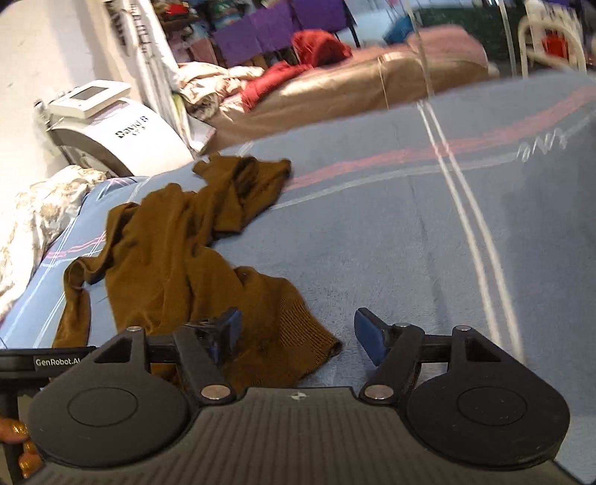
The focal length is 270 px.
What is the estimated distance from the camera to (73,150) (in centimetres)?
77.7

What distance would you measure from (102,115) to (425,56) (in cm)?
119.7

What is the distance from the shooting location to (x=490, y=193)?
0.20 metres

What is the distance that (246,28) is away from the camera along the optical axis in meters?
1.55

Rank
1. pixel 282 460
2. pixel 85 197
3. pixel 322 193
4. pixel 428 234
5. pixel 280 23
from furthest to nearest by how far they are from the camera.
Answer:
pixel 280 23 → pixel 85 197 → pixel 322 193 → pixel 428 234 → pixel 282 460

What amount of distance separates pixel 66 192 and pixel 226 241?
75.6cm

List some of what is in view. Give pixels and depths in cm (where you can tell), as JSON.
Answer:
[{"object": "floral quilt", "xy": [34, 213]}, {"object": "blanket", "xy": [391, 243], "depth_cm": 21.0}, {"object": "tan-covered bed", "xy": [354, 86], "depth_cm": 89.8}, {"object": "white machine", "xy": [112, 138], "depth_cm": 79.0}, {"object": "red jacket", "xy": [315, 48], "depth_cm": 91.0}, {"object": "garment", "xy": [168, 254]}]

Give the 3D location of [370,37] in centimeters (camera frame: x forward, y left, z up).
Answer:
(215.9, -71.3, 207.4)

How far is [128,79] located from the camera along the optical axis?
0.96m

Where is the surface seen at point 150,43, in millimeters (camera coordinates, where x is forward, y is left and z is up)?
(869, 664, 894)

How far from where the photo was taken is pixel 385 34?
1.14 meters

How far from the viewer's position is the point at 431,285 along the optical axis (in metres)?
0.17

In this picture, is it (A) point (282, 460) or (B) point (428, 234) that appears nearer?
(A) point (282, 460)

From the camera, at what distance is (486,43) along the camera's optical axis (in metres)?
2.01

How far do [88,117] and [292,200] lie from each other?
3.205ft

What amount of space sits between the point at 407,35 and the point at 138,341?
5.158ft

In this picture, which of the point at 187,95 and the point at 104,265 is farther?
the point at 187,95

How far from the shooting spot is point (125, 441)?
0.04 m
